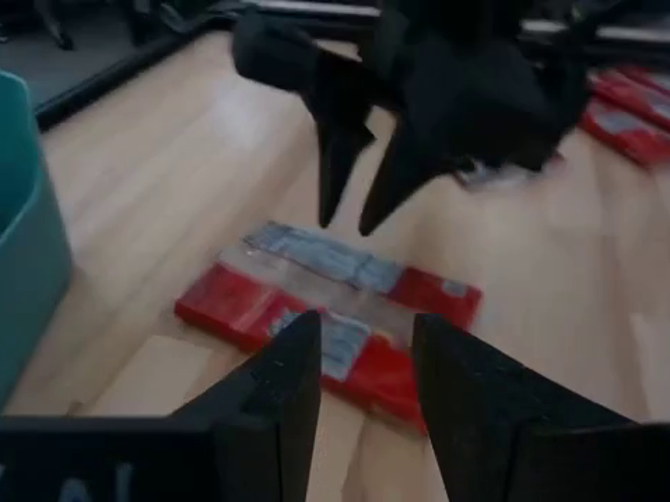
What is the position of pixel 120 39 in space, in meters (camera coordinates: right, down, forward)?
(-1.472, -1.453, 3.100)

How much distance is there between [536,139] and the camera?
183 mm

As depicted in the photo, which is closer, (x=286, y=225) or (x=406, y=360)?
(x=406, y=360)

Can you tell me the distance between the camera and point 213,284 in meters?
0.27

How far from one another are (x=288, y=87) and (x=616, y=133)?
34.3 centimetres

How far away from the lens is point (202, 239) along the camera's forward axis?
0.32 m

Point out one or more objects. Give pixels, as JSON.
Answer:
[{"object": "loose popcorn bag", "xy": [328, 325]}]

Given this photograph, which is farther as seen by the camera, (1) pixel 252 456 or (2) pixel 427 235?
(2) pixel 427 235

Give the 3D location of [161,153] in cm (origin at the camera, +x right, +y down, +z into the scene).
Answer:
(-15.8, -8.9, 41.2)

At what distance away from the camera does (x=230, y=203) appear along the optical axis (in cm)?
35.4

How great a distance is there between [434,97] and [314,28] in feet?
1.76

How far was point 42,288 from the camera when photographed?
0.26m

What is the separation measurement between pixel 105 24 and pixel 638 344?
398.1cm

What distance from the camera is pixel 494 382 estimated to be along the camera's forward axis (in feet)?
0.23

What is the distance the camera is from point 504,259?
0.31 meters

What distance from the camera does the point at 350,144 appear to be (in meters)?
0.24

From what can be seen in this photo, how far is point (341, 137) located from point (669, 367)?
0.22 meters

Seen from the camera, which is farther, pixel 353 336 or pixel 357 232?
pixel 357 232
